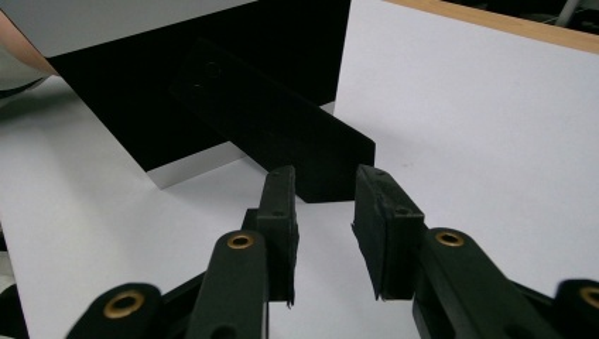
1. Guess how far point (x=473, y=60) is from the lens. I need it in centimetres. Tell me briefly.
Estimated at 33 cm.
2. Can you tell how far point (x=136, y=242) is from the camera in centimetres? Tell me briefly.
Around 21 cm.
3. I'd like the distance from the camera to point (x=473, y=69). I need it in centimetres. Tell me briefly.
Point (x=473, y=69) sits about 32 cm away.
4. Point (x=423, y=260) or point (x=305, y=86): which one is farther away from the camera? Tell me briefly.
Point (x=305, y=86) lies farther out.
